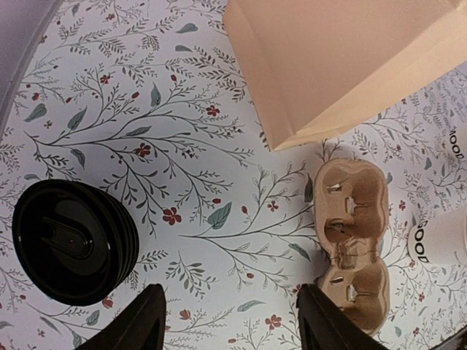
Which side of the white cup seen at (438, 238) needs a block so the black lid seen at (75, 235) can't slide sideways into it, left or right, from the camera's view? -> Left.
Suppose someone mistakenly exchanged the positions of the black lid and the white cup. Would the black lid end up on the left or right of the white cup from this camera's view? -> Right.
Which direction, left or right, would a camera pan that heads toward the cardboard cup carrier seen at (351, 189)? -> Right.
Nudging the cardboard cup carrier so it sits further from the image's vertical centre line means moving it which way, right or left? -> Right.
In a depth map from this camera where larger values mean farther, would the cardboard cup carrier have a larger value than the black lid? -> Yes.
